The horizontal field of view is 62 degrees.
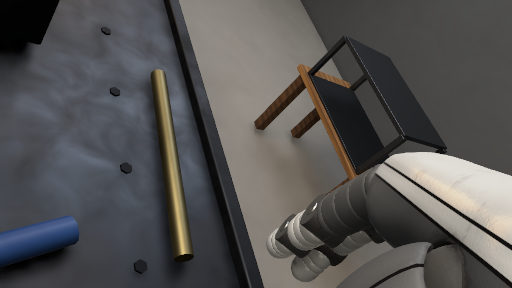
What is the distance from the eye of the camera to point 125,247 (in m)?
0.476

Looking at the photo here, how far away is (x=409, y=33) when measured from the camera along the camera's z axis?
3.126m

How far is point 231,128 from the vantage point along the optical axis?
86.56 inches

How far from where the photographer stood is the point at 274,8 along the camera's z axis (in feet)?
11.668

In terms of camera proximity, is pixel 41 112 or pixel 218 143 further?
pixel 218 143

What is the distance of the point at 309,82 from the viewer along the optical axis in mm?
2011

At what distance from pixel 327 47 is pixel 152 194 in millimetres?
3395

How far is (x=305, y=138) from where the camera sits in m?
2.595

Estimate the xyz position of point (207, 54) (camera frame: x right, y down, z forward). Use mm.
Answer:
(-281, -519, 2485)

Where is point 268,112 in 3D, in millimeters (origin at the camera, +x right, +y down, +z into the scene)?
(65, -165, 2240)

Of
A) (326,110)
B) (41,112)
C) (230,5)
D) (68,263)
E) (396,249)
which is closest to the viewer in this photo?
(396,249)

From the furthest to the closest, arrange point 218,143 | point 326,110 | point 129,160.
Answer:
point 326,110 → point 218,143 → point 129,160

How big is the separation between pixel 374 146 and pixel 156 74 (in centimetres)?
152.1

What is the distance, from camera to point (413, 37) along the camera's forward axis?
3.096 m

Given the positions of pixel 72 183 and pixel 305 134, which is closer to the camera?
pixel 72 183

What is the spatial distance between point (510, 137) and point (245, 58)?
1.652m

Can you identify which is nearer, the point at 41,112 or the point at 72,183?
the point at 72,183

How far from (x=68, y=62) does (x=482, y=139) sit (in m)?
2.617

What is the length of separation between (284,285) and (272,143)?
2.694 ft

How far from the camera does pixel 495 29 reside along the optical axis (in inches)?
104.89

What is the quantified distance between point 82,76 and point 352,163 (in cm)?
135.8

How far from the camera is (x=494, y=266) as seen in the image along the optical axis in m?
0.067

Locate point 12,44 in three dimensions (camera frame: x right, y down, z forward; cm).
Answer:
(-31.1, -12.7, 54.8)
